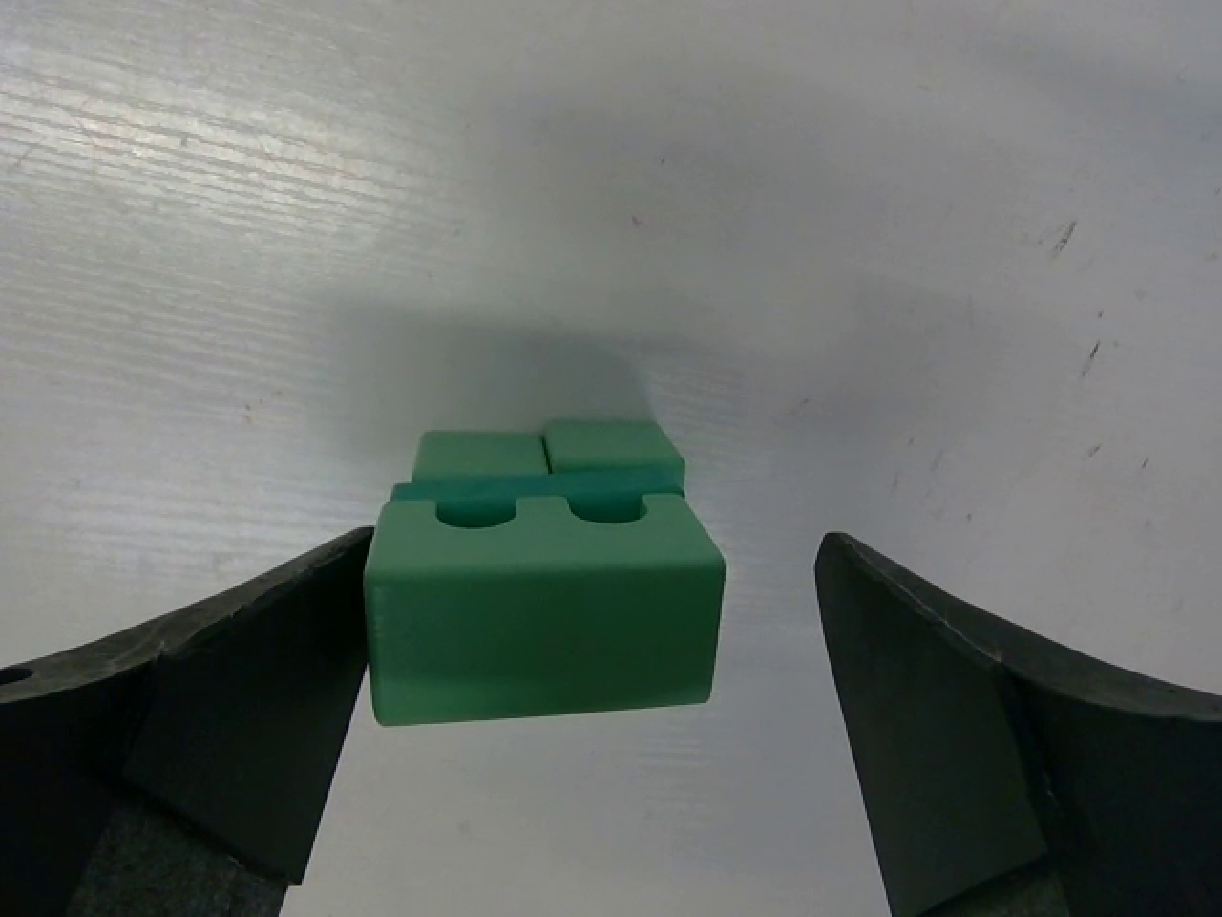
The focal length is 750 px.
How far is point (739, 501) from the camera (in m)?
0.21
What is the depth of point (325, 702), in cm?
12.1
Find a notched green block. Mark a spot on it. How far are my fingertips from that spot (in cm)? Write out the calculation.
Where the fingertips would meet: at (598, 549), depth ≈ 14.9 cm
Notched green block: at (545, 612), depth ≈ 12.3 cm
Forward = object depth − fingertip depth = 12.3 − 14.9 = -2.6 cm
Right of the fingertips ≈ -0.8 cm
Down from the fingertips ≈ 0.7 cm
Straight-line distance = √(forward² + right² + down²) = √((-2.6)² + (-0.8)² + 0.7²) = 2.8 cm
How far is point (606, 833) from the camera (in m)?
0.24
